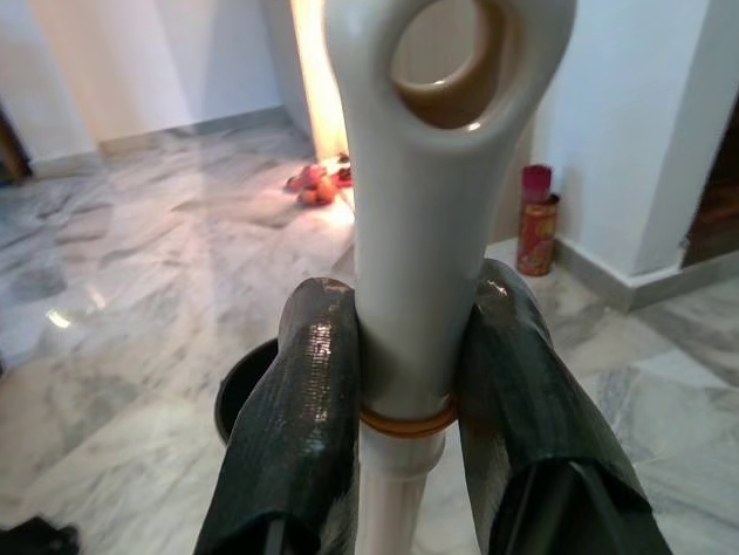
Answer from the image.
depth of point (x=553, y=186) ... 131 cm
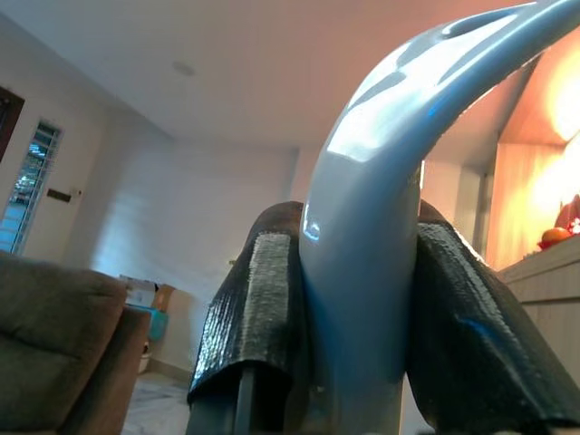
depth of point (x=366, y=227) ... 6 cm
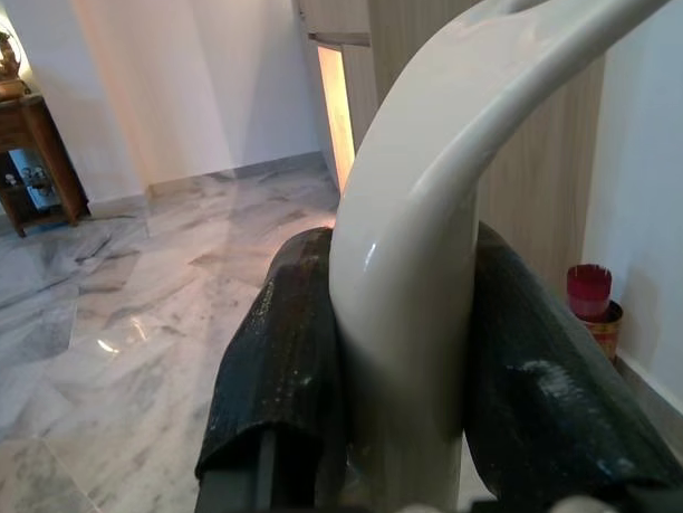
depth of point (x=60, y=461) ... 105 cm
